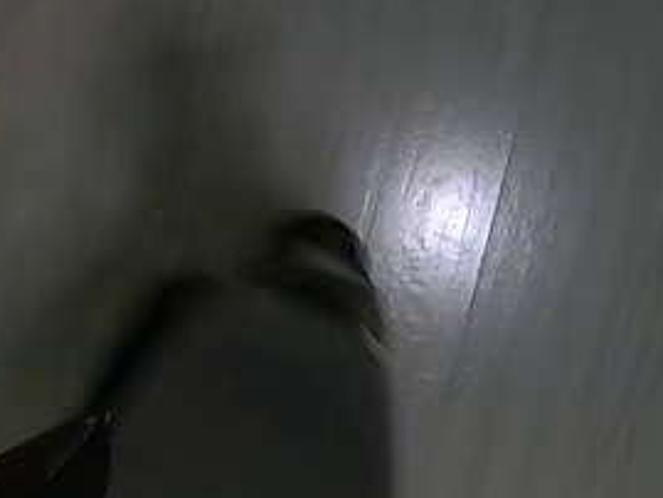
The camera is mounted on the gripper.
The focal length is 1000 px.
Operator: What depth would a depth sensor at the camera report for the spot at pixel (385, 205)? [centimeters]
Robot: Roughly 64 cm.
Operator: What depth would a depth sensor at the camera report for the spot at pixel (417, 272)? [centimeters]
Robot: Roughly 64 cm.
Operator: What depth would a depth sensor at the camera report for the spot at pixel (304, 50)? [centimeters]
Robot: Roughly 63 cm.
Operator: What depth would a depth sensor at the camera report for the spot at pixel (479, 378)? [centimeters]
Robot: Roughly 65 cm.
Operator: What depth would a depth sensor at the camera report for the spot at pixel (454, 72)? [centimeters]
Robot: Roughly 64 cm.
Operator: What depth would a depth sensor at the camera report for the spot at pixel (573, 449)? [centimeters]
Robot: Roughly 65 cm.
